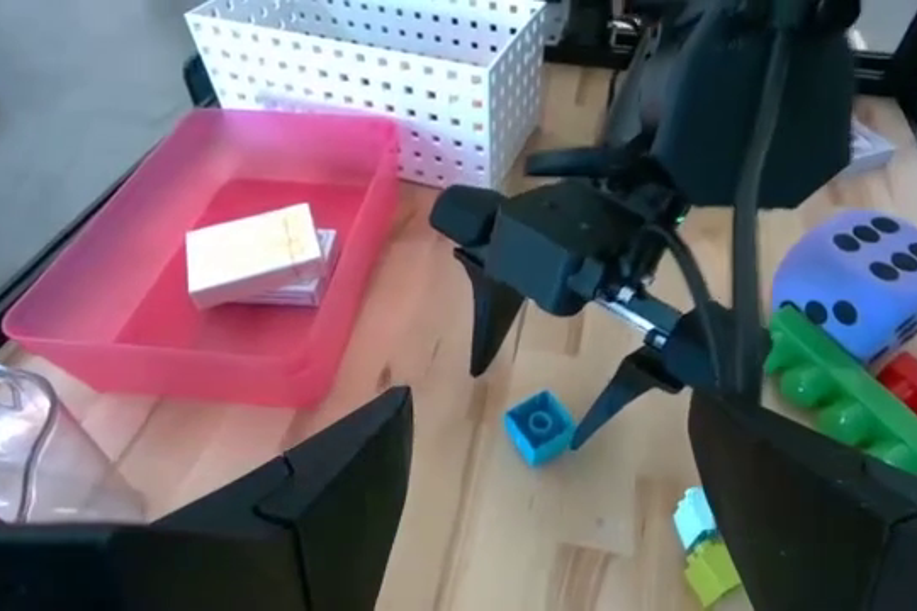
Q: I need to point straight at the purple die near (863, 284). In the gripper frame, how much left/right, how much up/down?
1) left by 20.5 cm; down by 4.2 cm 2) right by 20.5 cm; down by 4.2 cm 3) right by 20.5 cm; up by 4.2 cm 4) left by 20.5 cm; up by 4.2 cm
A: 2) right by 20.5 cm; down by 4.2 cm
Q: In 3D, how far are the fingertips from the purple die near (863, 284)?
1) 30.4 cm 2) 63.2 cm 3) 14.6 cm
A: 1) 30.4 cm
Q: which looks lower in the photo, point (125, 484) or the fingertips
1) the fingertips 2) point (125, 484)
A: 2) point (125, 484)
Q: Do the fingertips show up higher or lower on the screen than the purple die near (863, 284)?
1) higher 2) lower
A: 2) lower
